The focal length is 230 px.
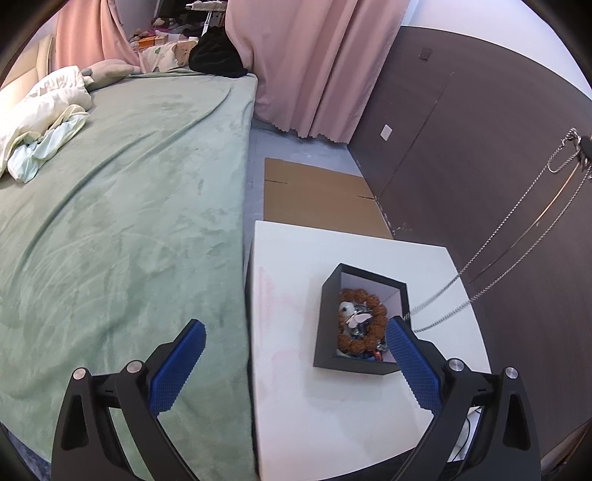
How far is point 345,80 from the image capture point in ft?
3.892

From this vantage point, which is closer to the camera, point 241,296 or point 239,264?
point 241,296

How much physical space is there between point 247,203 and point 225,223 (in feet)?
2.383

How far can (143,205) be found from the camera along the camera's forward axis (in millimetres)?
310

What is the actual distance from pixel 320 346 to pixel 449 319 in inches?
11.06

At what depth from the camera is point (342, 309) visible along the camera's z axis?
26.5 cm

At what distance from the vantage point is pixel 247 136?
0.566 metres

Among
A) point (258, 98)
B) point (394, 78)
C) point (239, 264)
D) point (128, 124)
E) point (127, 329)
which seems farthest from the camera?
point (258, 98)

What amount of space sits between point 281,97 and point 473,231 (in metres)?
1.418

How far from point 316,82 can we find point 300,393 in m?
1.601

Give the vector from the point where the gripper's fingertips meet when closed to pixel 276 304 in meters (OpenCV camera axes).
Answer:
(-0.024, 0.030, 0.151)

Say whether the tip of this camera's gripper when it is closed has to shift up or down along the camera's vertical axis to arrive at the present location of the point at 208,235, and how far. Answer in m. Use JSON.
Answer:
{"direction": "up", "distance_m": 0.060}

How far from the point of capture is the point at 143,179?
345mm

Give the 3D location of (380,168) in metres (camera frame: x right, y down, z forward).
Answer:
(0.536, -0.533, 1.292)

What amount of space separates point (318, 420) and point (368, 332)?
12.2cm

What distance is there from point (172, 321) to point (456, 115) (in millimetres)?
1208

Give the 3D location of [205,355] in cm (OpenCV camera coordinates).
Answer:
(-9.9, 11.3, 21.9)

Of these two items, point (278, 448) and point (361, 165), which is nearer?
point (278, 448)

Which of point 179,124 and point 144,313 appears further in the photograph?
point 179,124

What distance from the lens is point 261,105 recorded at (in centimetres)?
136.9

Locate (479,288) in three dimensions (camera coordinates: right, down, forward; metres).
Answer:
(0.678, 0.129, 0.630)

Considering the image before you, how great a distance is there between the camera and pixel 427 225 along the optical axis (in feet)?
3.038

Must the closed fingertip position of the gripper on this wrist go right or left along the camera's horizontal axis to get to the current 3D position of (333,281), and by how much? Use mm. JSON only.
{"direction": "right", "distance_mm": 47}

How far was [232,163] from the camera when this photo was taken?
1.478ft

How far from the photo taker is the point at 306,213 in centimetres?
109.5

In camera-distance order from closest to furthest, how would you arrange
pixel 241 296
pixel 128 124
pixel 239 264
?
pixel 241 296 < pixel 239 264 < pixel 128 124

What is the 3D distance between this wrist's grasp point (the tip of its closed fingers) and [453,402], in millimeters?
99
